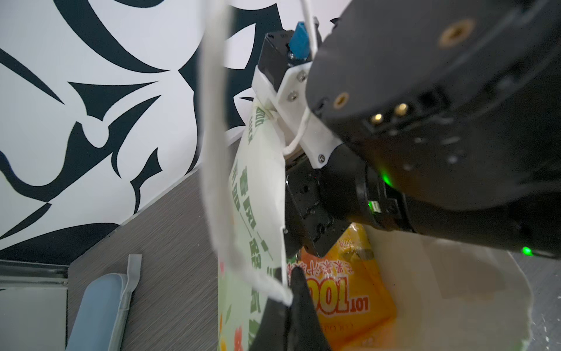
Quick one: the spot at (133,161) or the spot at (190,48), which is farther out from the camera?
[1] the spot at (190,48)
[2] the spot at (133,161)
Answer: [2] the spot at (133,161)
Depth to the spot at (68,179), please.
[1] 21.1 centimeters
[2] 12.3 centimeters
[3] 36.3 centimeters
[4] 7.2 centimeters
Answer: [3] 36.3 centimeters
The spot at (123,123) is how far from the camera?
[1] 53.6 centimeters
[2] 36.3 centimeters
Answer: [2] 36.3 centimeters
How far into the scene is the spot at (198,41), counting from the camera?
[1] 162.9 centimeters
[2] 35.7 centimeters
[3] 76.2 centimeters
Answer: [2] 35.7 centimeters
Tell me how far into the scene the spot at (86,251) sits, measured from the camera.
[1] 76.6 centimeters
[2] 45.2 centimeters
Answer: [2] 45.2 centimeters
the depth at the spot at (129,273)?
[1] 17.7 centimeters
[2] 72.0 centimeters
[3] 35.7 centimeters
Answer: [3] 35.7 centimeters
